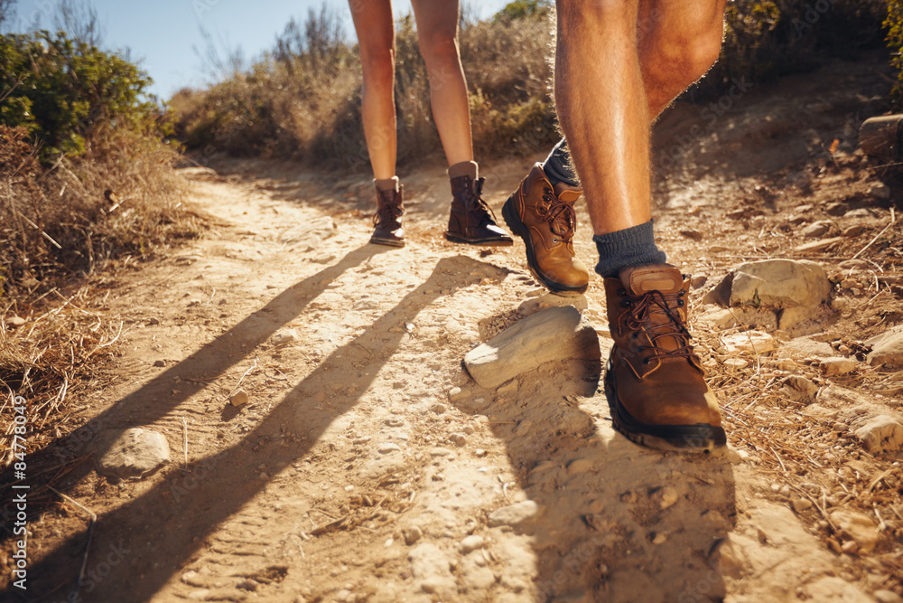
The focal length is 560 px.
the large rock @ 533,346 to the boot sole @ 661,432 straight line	213 mm
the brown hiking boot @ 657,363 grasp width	107 mm
